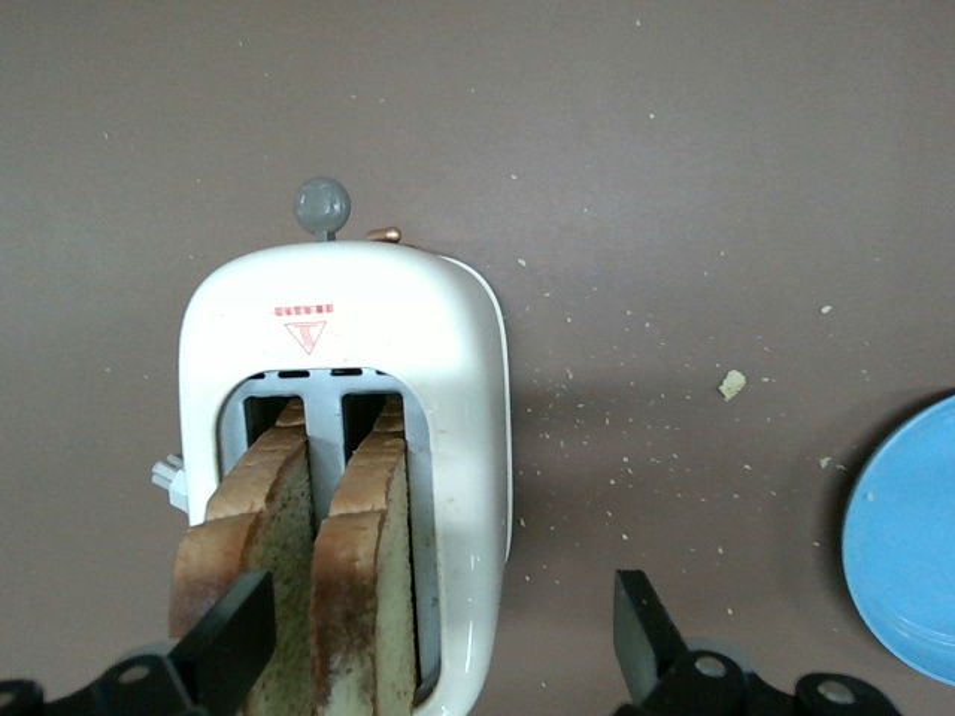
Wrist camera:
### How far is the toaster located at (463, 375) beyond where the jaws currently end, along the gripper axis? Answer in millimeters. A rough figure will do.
The toaster located at (463, 375) is 71 mm ahead.

